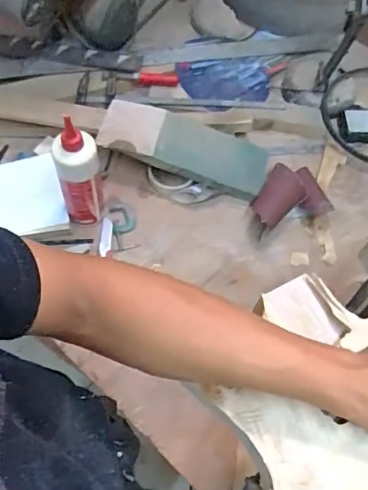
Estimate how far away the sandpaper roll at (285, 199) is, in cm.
83.8
